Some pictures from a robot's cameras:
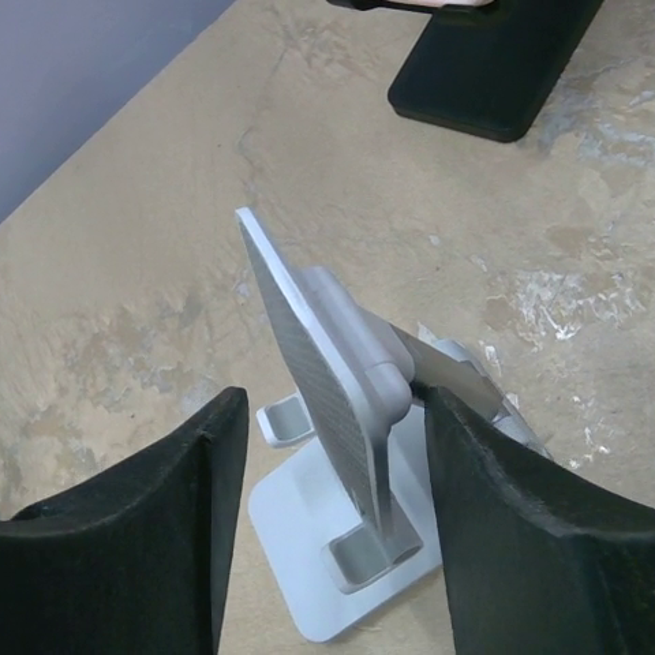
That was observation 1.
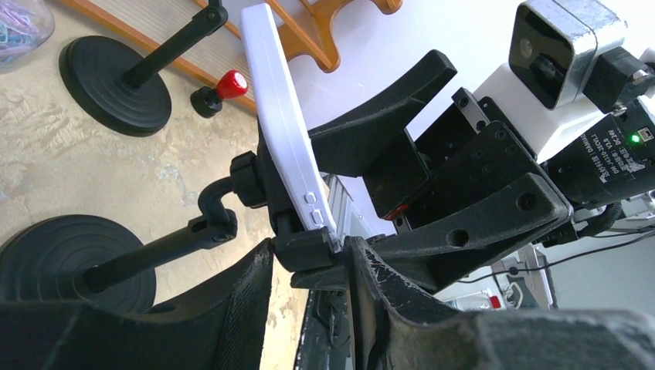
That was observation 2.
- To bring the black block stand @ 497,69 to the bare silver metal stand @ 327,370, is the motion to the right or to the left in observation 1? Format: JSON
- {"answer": "left"}
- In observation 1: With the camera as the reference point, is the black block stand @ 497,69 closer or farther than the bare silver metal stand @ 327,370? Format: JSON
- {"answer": "farther"}
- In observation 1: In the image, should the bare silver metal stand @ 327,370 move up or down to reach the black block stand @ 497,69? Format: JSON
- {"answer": "up"}
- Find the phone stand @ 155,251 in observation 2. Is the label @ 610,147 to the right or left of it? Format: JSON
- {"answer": "right"}
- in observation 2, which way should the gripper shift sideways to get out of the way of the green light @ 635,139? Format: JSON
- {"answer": "left"}
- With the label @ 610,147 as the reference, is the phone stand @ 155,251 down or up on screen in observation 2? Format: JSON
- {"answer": "down"}
